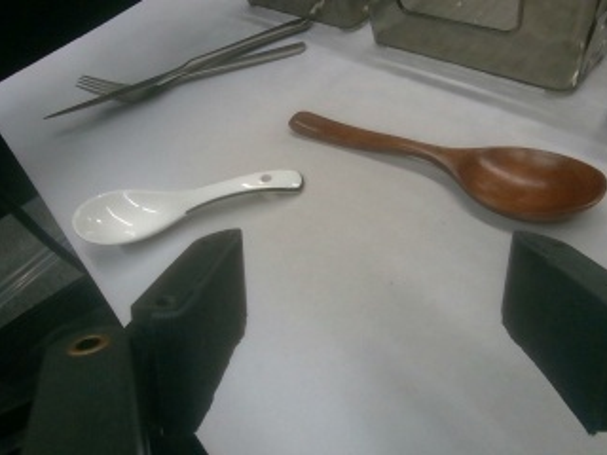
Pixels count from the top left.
How far does the camera sit from the white ceramic spoon near (171,201)? Answer in a sentence.

From where the picture was taken, the white ceramic spoon near (171,201) is about 255 millimetres away.

For the log: distance between pixel (325,23) and pixel (313,237)? Tell me briefly.

Going straight from pixel (325,23) to pixel (313,237) covers 219 millimetres.

depth of pixel (446,42)
Tell me briefly.

Pixel (446,42) appears at a camera distance of 255 millimetres.

From the camera's point of view, which is nearer: the wooden spoon near (505,175) or pixel (313,237)? Answer in a sentence.

Of the wooden spoon near (505,175) and pixel (313,237), the lower depth value goes to the wooden spoon near (505,175).

